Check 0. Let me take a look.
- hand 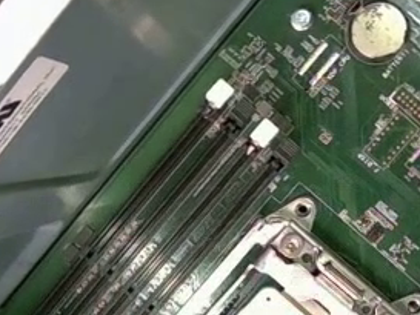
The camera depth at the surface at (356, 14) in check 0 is 21.6 centimeters.
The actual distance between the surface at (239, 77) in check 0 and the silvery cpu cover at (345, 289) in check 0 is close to 8.7 centimeters.
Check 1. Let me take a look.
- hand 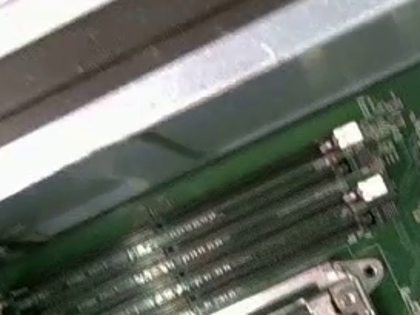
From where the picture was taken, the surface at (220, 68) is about 8.7 centimeters away.
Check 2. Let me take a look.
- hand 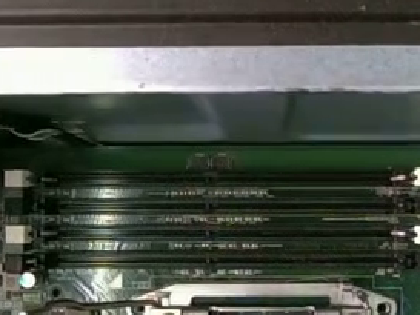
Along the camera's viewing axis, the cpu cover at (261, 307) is 22.6 centimeters out.
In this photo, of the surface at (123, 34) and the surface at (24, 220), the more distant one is the surface at (24, 220).
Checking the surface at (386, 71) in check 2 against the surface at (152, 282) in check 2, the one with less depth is the surface at (386, 71) in check 2.
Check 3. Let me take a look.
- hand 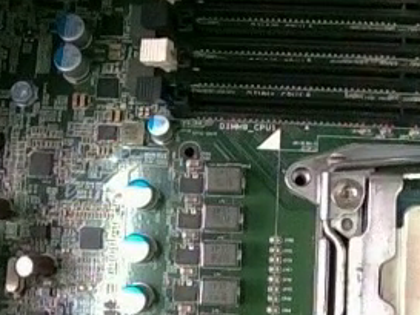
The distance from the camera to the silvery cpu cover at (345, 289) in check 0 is 21.8 centimeters.
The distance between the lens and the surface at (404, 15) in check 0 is 21.5 centimeters.
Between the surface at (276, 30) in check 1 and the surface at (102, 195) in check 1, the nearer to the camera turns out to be the surface at (276, 30) in check 1.
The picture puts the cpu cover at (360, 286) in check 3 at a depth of 15.9 centimeters.
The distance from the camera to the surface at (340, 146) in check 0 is 22.3 centimeters.
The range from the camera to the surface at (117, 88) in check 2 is 8.8 centimeters.
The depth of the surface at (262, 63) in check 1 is 8.6 centimeters.
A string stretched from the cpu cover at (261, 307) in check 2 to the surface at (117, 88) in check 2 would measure 15.6 centimeters.
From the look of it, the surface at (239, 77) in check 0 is 22.7 centimeters from the camera.
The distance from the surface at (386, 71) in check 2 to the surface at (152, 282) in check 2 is 16.6 centimeters.
